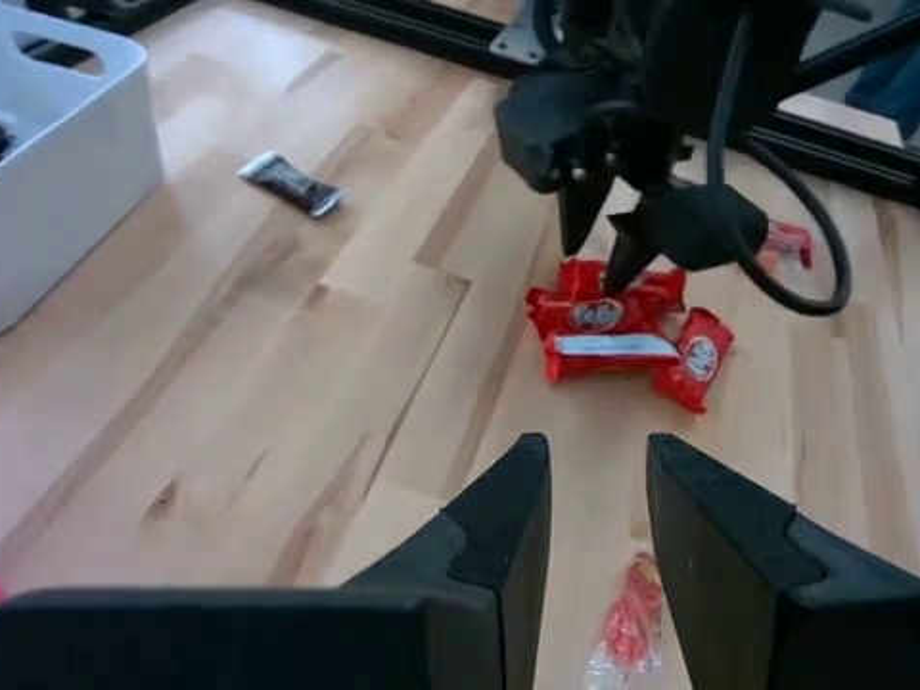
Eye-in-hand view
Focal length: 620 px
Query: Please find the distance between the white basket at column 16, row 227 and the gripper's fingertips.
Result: 344 mm.
